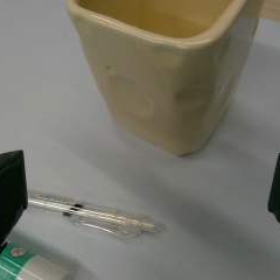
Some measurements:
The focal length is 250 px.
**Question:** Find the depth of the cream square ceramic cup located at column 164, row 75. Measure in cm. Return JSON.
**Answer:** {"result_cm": 12.0}

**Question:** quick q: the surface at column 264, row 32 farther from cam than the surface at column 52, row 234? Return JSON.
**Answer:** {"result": true}

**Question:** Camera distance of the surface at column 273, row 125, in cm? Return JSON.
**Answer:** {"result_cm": 18.9}

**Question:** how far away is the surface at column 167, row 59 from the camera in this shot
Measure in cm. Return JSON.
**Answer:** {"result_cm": 11.1}

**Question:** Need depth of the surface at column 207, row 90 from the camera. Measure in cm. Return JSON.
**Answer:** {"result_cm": 12.8}

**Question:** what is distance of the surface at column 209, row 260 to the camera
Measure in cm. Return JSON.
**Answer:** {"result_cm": 15.6}

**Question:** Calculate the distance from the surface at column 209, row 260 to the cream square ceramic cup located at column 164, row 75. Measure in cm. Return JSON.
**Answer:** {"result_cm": 11.3}

